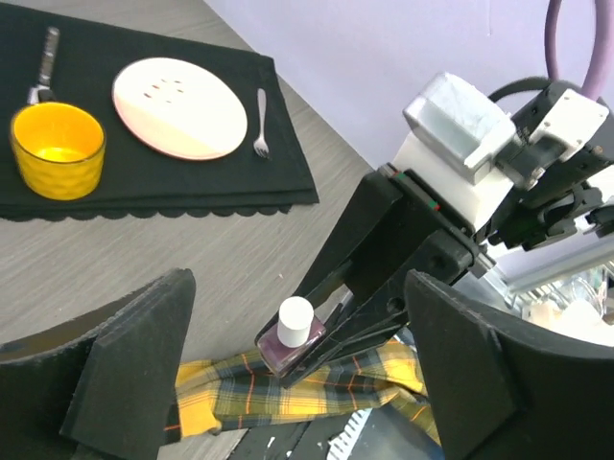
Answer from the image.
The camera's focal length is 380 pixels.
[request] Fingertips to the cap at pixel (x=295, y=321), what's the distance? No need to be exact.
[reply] 3 centimeters.
